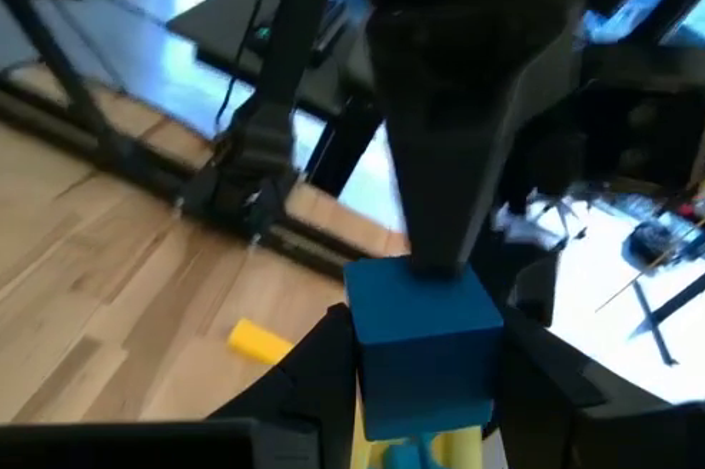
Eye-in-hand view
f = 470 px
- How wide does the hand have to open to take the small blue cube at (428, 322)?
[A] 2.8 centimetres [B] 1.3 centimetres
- A
